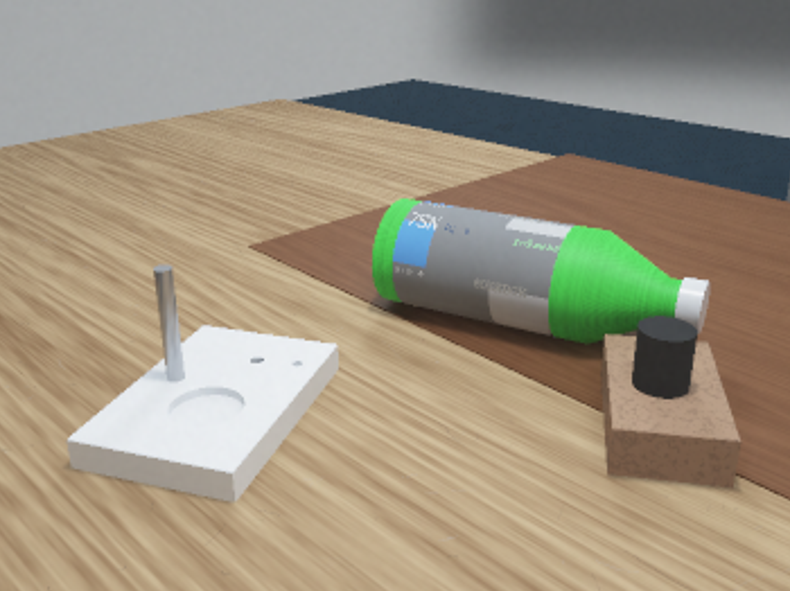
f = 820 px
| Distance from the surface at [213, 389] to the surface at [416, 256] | 152 mm |
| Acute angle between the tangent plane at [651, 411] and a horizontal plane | 0 deg |
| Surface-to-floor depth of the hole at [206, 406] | 5 mm |
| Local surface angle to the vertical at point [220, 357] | 90 deg |
